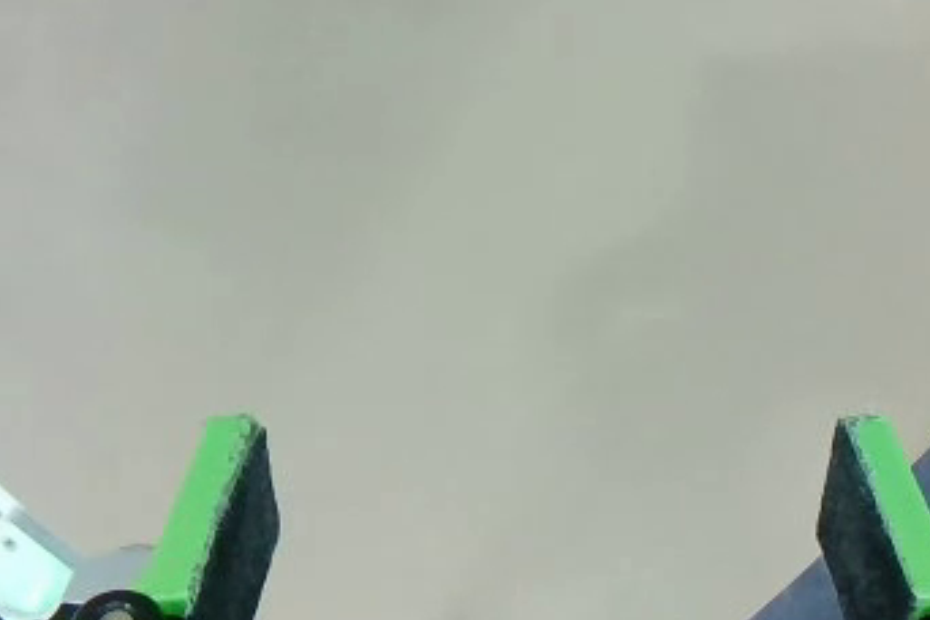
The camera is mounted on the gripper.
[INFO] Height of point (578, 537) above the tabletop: 0 cm
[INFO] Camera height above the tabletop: 38 cm
